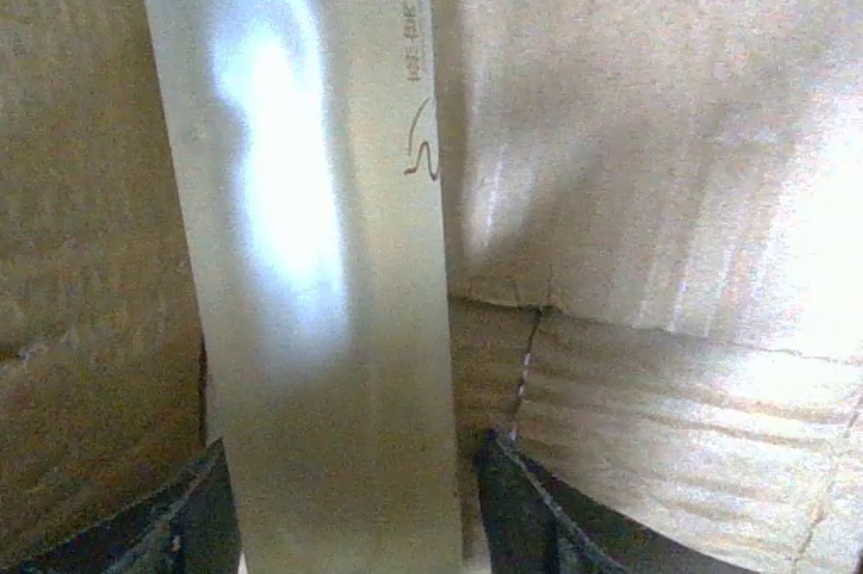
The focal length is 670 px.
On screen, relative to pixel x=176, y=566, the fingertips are higher.
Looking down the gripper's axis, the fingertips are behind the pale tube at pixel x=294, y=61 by 12 mm.
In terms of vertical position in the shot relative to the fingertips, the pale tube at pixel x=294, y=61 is further up.
